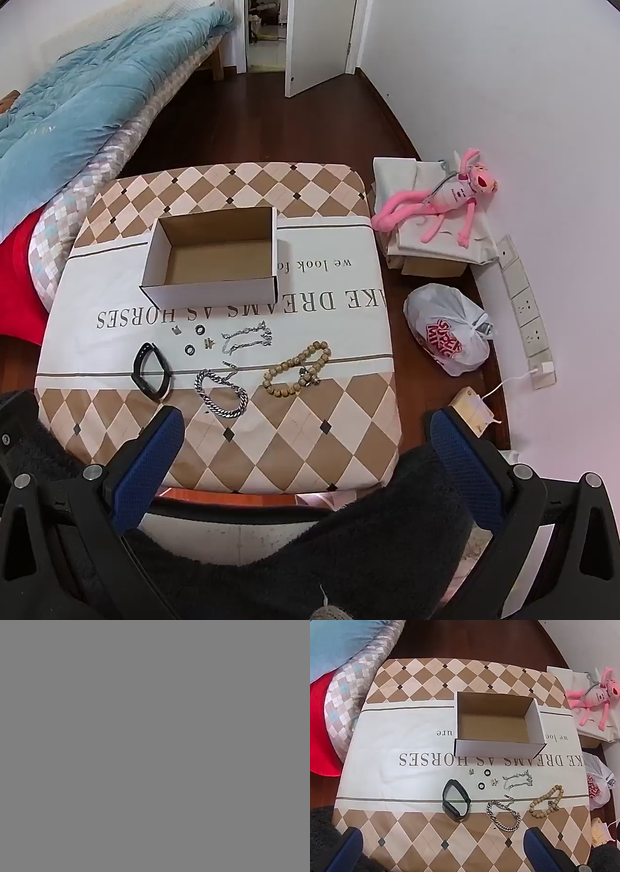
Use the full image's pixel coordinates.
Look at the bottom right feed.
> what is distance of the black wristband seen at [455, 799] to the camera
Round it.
37 centimeters
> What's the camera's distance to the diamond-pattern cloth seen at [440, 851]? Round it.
32 centimeters
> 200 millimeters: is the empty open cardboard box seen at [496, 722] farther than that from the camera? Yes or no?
Yes
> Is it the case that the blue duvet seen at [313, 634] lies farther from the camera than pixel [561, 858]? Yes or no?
Yes
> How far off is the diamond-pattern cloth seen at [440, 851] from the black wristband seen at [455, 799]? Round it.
11 centimeters
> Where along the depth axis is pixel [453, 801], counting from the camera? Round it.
37 centimeters
